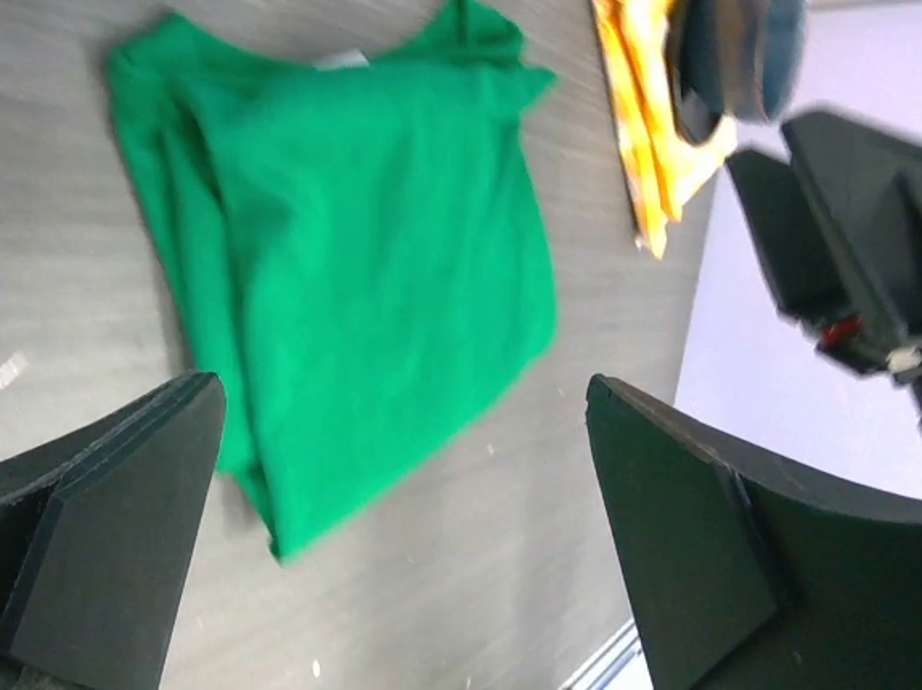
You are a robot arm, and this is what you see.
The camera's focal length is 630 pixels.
[request] If the image were flipped top to bottom before planning, on which side, left or right, would the cloth at [667, 169] appear?
[reply] Right
[request] Which way, left or right, should the cloth at [667, 169] be pushed, as seen from the camera, to bring it to the middle of the picture?
[reply] Left
